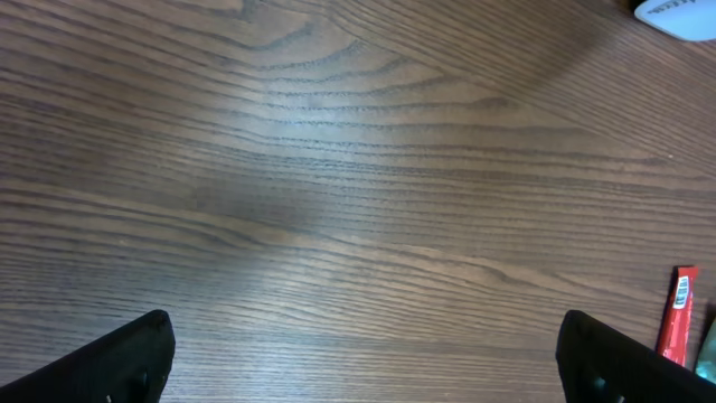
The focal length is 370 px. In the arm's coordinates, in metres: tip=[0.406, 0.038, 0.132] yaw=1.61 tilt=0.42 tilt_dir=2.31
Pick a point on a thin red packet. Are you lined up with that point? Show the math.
Thin red packet: pixel (677, 319)
Going straight down, the gripper lands at: (284, 214)
Offset right in the image ≈ 0.398 m
Offset up in the image ≈ -0.135 m
Image right, in the arm's axes = (cos(yaw), sin(yaw)) = (cos(1.61), sin(1.61)) = (-0.039, 0.999)
Image up, in the arm's axes = (-sin(yaw), cos(yaw)) = (-0.999, -0.039)
Move = offset right × image right + offset up × image up = 0.398 × (-0.039, 0.999) + (-0.135) × (-0.999, -0.039) = (0.119, 0.403) m
Target = tip + move = (0.406, 0.038) + (0.119, 0.403) = (0.525, 0.441) m
Length of the move = √(0.119² + 0.403²) = 0.420 m
Lined up (within 0.02 m)? 0.420 ≥ 0.02, so no
